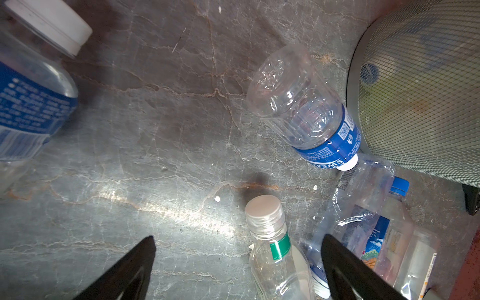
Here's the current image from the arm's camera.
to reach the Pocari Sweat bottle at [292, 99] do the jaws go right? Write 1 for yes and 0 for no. 1
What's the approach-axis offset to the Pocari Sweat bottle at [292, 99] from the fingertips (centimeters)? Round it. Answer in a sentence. Measured along the approach axis, the fingertips are short of the Pocari Sweat bottle at [292, 99] by 7 cm.
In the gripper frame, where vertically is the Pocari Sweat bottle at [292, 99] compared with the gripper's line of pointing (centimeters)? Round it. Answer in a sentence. In the gripper's frame, the Pocari Sweat bottle at [292, 99] sits relative to its pointing line, up or down, at 6 cm up.
